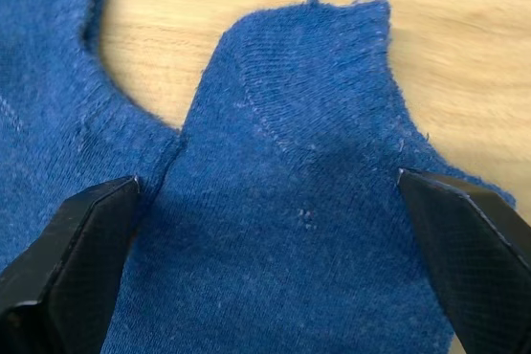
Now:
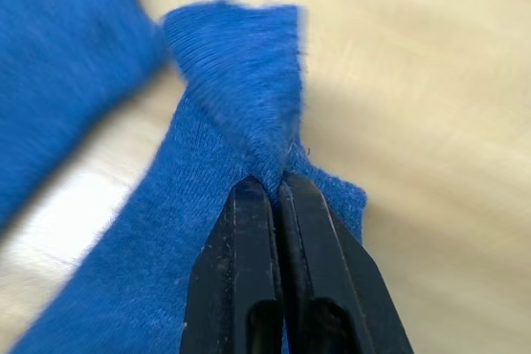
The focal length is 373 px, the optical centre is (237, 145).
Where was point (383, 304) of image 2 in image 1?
on the gripper
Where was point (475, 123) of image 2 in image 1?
out of view
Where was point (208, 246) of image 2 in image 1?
on the gripper
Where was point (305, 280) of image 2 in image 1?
on the gripper
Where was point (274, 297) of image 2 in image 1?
on the gripper
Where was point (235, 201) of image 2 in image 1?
on the gripper
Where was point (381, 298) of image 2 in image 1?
on the gripper
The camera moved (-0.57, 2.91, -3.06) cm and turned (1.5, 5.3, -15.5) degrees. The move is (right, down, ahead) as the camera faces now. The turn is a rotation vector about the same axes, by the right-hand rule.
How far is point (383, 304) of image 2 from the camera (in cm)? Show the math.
Match in image 1: it moves with the camera, so can't triangulate
Estimated depth: about 6.0 cm
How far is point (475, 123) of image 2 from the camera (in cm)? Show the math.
Match in image 1: out of view, so can't triangulate
Estimated depth: about 15.3 cm
